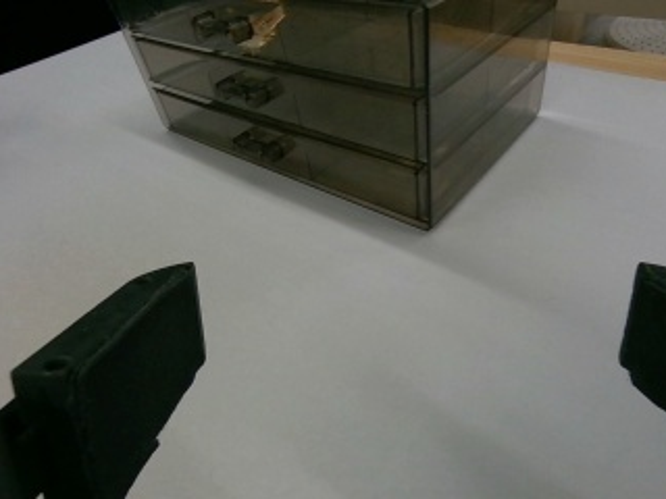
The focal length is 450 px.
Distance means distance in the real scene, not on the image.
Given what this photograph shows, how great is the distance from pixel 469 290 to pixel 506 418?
0.191 feet

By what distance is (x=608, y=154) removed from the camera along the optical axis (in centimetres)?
24.1

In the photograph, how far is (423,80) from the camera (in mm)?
170

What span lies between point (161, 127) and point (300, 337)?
242 mm

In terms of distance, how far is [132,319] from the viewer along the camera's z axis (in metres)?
0.072

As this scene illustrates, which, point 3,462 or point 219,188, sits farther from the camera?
point 219,188

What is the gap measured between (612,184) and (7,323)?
30.6 cm

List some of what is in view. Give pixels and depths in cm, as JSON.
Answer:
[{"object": "chest", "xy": [346, 94], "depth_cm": 20.2}]

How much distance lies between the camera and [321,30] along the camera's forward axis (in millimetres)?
191

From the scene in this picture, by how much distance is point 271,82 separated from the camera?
23.3cm

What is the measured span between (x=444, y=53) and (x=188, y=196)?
17.5 centimetres

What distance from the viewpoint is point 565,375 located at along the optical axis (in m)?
0.154

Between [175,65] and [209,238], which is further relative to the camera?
[175,65]

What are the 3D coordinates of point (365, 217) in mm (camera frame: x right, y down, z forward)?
(17, -17, 237)

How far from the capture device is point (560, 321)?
17.0 cm

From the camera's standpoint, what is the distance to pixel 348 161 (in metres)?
0.229

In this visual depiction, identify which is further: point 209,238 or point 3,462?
point 209,238

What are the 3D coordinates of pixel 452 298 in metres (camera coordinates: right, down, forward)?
(0.051, 0.021, 0.188)
